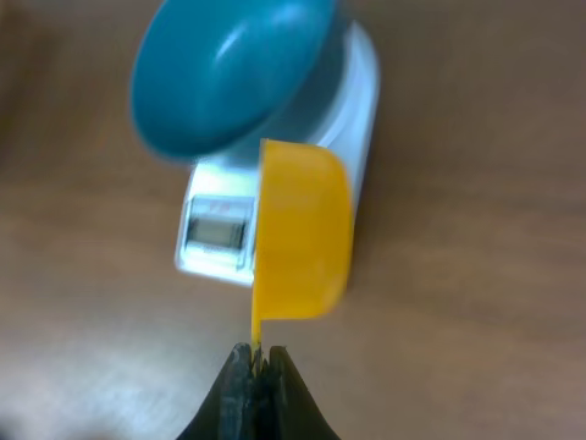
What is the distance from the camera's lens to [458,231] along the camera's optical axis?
0.835 ft

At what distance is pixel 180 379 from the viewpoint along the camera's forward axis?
0.333 metres

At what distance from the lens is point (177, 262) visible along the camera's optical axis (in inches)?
14.44

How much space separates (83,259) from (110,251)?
49mm

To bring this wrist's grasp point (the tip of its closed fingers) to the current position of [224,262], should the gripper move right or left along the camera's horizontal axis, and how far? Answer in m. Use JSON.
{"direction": "left", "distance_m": 0.049}

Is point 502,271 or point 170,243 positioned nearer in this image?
point 502,271

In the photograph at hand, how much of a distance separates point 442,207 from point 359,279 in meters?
0.072

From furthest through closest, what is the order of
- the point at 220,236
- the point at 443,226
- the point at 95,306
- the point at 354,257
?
the point at 95,306 → the point at 220,236 → the point at 354,257 → the point at 443,226

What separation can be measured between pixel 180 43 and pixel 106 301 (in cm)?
26.7

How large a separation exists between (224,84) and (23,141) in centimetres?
45.9

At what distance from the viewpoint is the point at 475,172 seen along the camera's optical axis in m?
0.258

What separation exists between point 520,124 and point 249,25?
0.700 ft

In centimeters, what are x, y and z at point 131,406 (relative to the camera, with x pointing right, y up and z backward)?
(-14.9, -17.1, -35.2)

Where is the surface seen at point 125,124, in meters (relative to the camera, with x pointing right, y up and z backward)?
(-0.204, 0.116, -0.466)

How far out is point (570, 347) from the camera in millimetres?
214

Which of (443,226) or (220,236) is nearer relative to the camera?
(443,226)

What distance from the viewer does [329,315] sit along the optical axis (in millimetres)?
281

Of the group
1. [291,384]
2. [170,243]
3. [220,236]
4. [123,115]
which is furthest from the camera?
[123,115]

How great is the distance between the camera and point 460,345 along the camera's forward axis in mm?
238

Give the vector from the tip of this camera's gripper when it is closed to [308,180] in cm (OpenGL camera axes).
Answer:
(1.1, 4.6, -2.4)

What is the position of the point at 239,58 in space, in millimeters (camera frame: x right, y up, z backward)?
(-45, 136, -329)

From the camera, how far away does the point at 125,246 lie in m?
0.410

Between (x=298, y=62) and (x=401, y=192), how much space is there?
0.409 ft

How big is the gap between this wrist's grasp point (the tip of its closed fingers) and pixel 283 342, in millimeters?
207

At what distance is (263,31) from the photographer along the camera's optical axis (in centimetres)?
32.0

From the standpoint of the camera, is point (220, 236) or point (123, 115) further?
point (123, 115)

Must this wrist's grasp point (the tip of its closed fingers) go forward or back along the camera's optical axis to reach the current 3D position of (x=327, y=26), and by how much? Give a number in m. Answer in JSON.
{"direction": "forward", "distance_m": 0.118}
